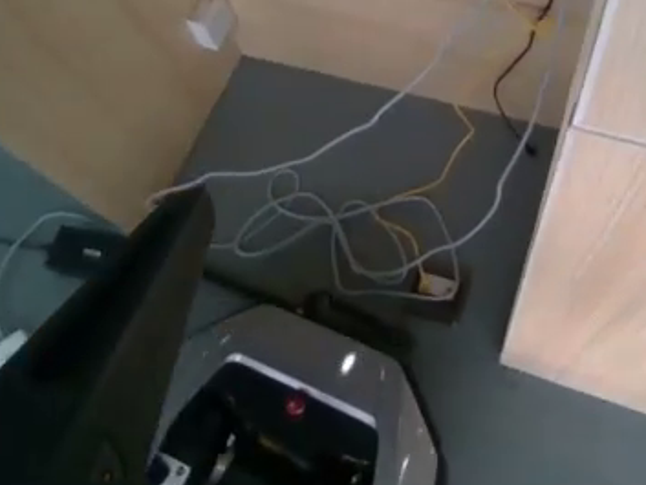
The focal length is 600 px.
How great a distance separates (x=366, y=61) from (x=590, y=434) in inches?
32.53

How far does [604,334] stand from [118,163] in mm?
918

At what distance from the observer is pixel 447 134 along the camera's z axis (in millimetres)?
1211

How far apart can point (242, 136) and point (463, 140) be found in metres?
0.482

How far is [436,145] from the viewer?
1212mm

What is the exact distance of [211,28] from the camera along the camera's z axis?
1.223m

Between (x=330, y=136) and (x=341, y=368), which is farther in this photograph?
(x=330, y=136)

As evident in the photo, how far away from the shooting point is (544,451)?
38.95 inches

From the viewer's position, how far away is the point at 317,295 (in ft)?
3.802

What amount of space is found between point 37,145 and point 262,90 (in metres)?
0.514

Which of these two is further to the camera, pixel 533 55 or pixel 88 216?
pixel 88 216

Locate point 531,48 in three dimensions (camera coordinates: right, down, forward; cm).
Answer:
(35.2, -32.9, 97.1)

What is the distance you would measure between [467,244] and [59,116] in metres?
0.738

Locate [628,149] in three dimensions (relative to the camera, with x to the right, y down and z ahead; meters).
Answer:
(0.147, -0.045, 0.270)

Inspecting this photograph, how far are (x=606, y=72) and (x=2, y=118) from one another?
915mm

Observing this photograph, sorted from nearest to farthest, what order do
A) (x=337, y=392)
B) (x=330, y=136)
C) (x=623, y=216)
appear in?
(x=623, y=216), (x=337, y=392), (x=330, y=136)

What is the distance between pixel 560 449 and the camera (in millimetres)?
983

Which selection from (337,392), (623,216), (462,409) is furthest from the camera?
(462,409)

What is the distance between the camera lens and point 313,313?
1.152 meters

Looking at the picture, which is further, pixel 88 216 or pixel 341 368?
pixel 88 216

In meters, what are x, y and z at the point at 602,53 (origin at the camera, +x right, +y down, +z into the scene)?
(0.109, -0.074, 0.220)

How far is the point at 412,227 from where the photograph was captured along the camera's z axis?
3.858 ft

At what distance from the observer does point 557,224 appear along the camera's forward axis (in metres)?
0.388
